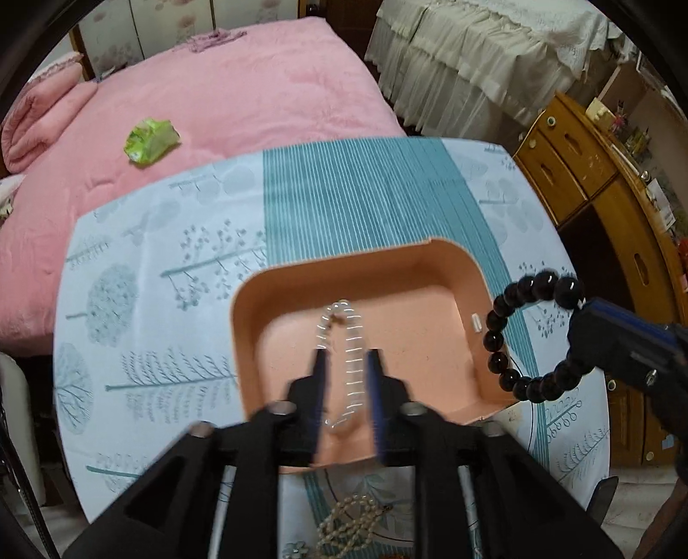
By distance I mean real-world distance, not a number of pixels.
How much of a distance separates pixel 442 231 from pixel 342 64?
0.747 metres

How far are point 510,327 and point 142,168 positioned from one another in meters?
0.685

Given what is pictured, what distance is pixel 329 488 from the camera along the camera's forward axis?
0.516 feet

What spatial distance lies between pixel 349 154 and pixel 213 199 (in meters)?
0.157

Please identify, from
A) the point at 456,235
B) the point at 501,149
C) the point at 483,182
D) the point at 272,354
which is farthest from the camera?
the point at 501,149

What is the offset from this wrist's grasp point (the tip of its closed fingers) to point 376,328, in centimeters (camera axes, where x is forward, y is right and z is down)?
(7.2, 2.7, -0.7)

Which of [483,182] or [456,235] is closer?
[456,235]

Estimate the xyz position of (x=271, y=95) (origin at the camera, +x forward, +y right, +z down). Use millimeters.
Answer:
(508, -175, -489)

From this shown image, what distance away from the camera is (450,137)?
93.6 cm

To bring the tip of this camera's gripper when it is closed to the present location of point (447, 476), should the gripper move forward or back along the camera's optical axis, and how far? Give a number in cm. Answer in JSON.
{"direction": "back", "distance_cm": 8.2}

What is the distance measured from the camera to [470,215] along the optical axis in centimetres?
25.4

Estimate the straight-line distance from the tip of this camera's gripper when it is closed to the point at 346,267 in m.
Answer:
0.075

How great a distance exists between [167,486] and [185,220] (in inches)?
9.76

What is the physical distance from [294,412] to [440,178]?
0.940ft

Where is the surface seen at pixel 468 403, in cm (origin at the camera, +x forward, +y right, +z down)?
(18.5, 10.3, 9.1)

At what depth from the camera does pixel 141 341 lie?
7.17 inches

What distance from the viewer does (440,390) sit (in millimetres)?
188

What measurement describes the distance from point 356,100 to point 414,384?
2.016 feet

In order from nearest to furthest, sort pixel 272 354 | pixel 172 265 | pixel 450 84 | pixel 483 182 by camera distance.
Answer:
1. pixel 272 354
2. pixel 172 265
3. pixel 483 182
4. pixel 450 84

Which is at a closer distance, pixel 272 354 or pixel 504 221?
pixel 272 354

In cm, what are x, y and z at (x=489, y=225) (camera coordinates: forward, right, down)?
(25.2, 16.1, -7.3)

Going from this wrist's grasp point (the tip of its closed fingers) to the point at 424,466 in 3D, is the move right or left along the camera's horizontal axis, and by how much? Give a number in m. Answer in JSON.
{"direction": "right", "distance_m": 0.021}

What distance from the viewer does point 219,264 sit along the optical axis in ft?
0.699

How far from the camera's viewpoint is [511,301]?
0.099 m

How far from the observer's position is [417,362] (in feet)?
0.640

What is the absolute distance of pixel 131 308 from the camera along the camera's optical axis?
0.628 feet
